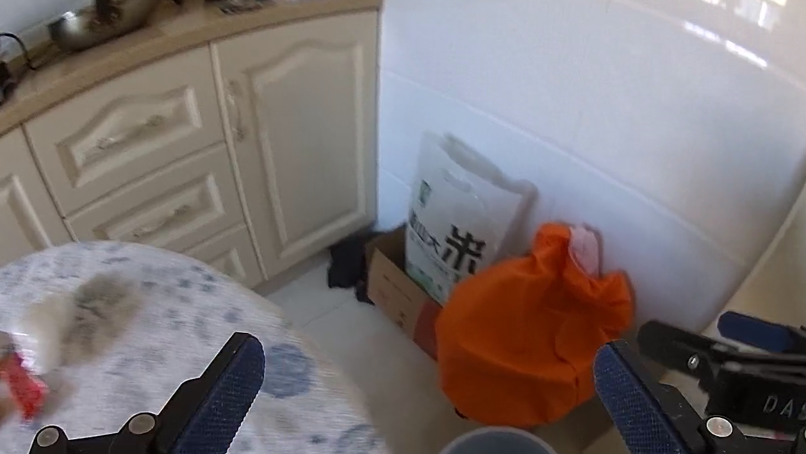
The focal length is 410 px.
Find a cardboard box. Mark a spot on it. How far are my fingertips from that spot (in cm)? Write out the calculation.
Where the fingertips would meet: at (426, 330), depth: about 13.1 cm
Cardboard box: at (394, 294), depth: about 99.6 cm
Forward = object depth - fingertip depth = 99.6 - 13.1 = 86.5 cm
Right of the fingertips: about -7.9 cm
Down from the fingertips: about 13.7 cm
Total distance = sqrt(forward^2 + right^2 + down^2) = sqrt(86.5^2 + (-7.9)^2 + 13.7^2) = 87.9 cm
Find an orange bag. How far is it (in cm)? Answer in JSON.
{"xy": [519, 331], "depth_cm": 66.0}
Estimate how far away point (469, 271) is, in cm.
82.4
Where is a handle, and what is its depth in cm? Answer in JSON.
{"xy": [231, 88], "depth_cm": 69.9}
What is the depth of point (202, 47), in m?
0.607
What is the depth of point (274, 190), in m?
0.920
